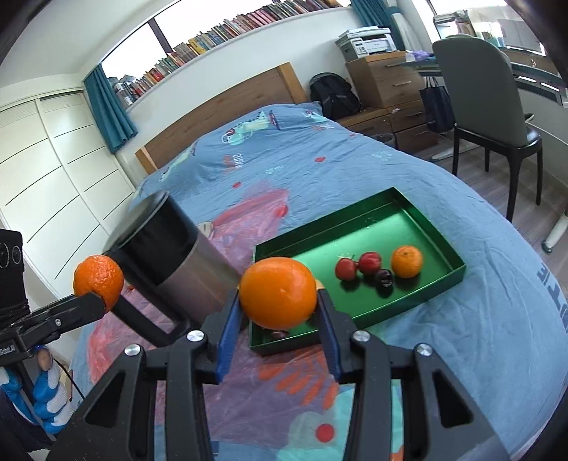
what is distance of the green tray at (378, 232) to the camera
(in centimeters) Its depth is about 34.2 cm.
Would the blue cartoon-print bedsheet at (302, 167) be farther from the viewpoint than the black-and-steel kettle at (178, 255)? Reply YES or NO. YES
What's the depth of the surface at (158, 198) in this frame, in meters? It's about 0.244 m away.
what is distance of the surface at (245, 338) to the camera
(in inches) Somewhere near 11.9 in.
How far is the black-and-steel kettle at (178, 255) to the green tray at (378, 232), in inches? 12.2 in
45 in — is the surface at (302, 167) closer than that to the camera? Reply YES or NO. YES
